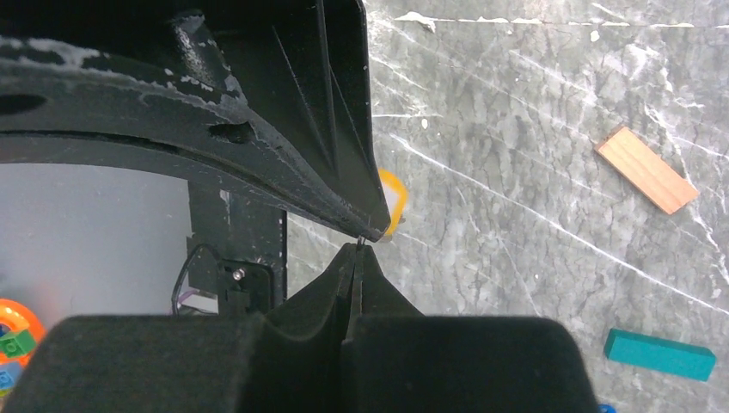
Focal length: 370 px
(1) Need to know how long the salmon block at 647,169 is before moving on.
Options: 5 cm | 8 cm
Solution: 8 cm
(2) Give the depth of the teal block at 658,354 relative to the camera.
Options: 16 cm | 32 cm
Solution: 32 cm
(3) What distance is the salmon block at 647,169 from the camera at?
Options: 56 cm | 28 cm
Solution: 28 cm
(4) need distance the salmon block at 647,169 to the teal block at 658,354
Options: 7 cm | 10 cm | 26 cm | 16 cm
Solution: 16 cm
